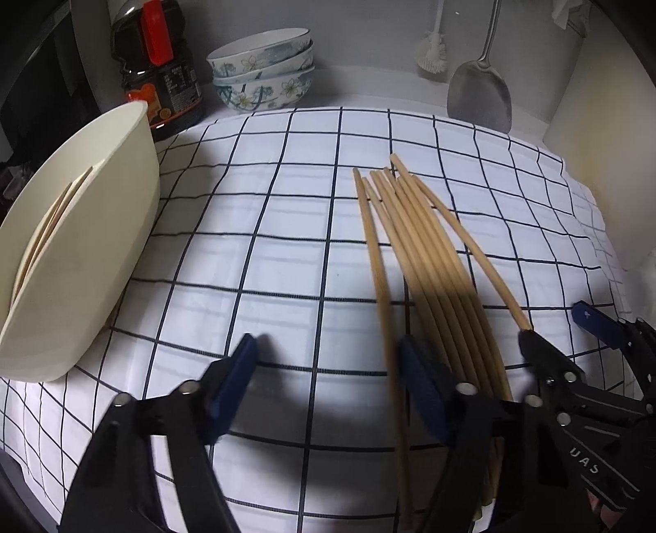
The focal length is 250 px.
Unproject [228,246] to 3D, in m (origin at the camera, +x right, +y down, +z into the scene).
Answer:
(-0.064, -0.018, 0.153)

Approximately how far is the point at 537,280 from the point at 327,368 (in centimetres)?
16.4

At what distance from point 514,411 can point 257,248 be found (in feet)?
0.508

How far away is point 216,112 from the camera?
0.270 m

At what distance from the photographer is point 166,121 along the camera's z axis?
22.1cm

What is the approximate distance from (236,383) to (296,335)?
0.151 ft

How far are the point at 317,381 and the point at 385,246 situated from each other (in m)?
0.089

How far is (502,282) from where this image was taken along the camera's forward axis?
140 millimetres

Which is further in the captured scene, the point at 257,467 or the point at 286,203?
the point at 286,203

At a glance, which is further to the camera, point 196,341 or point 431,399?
point 196,341

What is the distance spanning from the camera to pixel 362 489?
0.086m

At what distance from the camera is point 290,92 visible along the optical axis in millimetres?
210

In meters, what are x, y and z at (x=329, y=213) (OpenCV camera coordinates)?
(0.001, -0.041, 0.167)

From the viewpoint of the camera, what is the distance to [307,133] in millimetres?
202

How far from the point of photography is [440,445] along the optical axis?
95mm

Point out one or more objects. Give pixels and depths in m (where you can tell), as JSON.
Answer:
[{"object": "pale board", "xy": [607, 135]}, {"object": "metal spatula", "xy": [480, 90], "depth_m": 0.186}, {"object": "cream bin", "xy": [82, 254]}, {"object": "dark sauce bottle", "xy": [156, 70]}, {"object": "dark grid", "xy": [254, 246], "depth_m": 0.153}, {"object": "white brush", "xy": [431, 45]}]

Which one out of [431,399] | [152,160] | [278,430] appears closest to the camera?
[431,399]

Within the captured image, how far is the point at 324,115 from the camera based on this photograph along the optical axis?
207 millimetres
